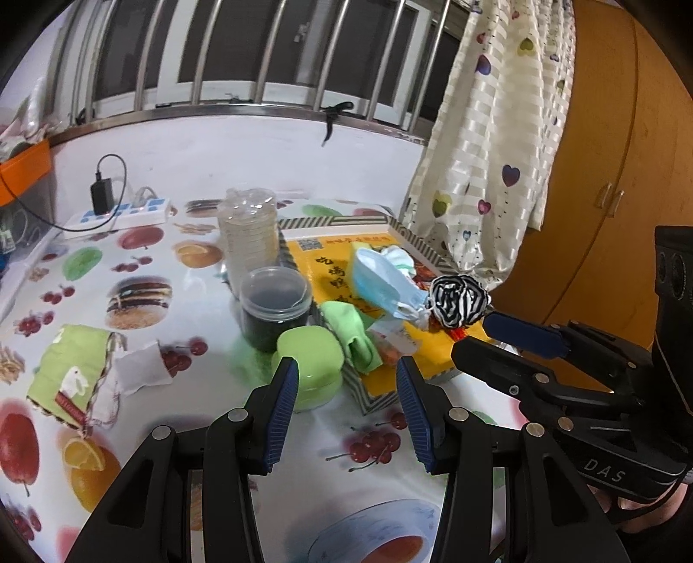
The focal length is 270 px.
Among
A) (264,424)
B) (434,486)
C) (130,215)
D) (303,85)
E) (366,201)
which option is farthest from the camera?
(366,201)

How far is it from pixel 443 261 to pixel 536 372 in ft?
1.09

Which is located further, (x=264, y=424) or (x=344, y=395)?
(x=344, y=395)

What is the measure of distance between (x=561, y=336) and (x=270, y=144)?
61.9 centimetres

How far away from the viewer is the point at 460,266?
0.80 metres

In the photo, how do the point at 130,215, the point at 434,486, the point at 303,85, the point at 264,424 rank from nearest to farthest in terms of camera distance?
the point at 264,424 → the point at 434,486 → the point at 130,215 → the point at 303,85

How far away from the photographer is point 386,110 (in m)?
0.63

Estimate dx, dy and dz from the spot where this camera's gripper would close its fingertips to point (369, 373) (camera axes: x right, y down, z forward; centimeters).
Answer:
(2.4, 4.2, 12.4)

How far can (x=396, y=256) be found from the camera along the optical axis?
36.6 centimetres

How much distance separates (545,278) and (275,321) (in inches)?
38.82

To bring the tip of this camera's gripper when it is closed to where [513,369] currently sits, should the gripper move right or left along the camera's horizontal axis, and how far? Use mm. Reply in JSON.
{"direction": "right", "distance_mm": 78}

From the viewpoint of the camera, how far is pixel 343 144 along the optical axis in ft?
1.93

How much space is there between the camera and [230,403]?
20.3 cm

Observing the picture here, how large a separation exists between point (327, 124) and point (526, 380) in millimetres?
637

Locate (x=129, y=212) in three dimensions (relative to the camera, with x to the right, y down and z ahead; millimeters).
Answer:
(-417, -158, 372)

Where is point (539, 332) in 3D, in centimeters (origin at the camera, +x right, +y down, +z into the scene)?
(11.9, 2.3, 13.1)

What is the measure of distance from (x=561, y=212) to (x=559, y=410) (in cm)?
98.7

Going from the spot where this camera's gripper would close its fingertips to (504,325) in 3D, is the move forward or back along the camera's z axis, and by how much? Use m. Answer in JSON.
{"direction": "forward", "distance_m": 0.019}

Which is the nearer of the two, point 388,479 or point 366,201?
point 388,479

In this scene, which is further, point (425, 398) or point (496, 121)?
point (496, 121)

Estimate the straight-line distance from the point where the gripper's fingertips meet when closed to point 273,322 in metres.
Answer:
0.12

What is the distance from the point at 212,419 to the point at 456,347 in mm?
194

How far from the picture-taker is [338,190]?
2.174 feet

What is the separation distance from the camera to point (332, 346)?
20.3cm

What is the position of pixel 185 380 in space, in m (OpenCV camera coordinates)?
(-0.147, 0.079, 0.205)

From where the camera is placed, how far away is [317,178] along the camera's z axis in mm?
620

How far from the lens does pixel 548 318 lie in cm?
79.4
